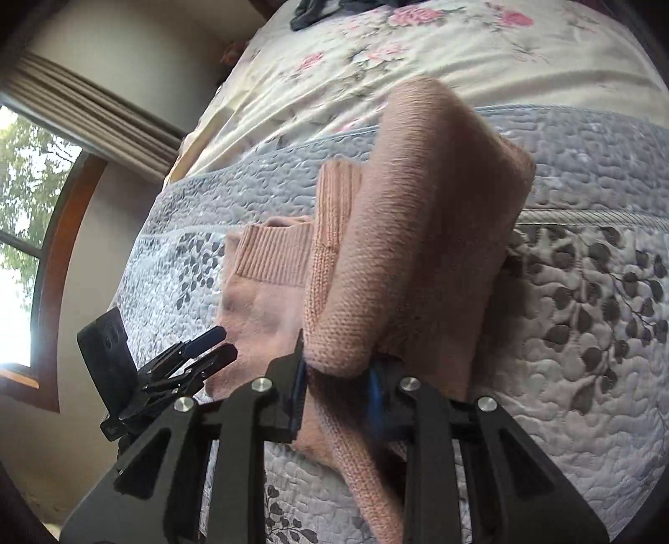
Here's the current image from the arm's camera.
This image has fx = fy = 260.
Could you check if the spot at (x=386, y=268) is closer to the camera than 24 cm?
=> Yes.
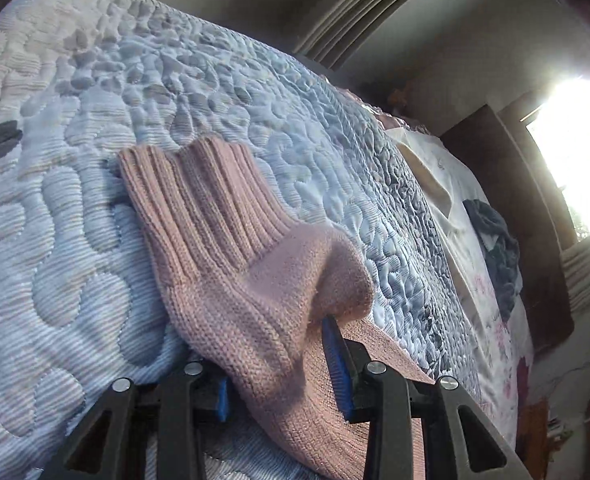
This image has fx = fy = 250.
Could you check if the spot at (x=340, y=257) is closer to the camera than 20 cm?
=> Yes.
